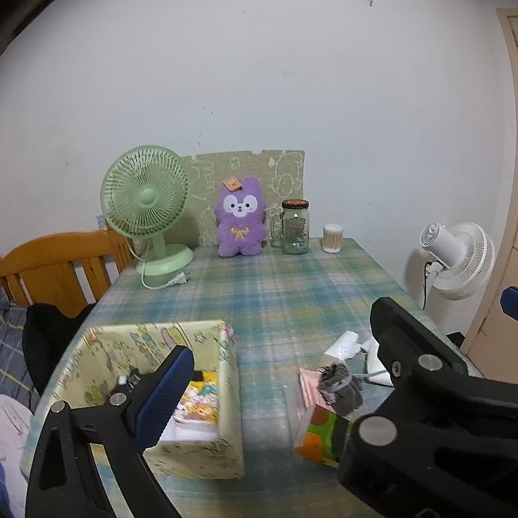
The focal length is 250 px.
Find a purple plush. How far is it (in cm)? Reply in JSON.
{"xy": [242, 219], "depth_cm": 62.1}
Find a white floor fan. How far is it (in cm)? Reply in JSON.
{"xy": [459, 259], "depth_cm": 67.7}
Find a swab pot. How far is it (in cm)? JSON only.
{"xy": [332, 238], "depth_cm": 66.5}
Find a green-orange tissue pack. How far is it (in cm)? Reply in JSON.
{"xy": [319, 434], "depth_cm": 19.9}
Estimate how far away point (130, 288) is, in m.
0.507
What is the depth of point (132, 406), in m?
0.064
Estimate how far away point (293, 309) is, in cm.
45.5
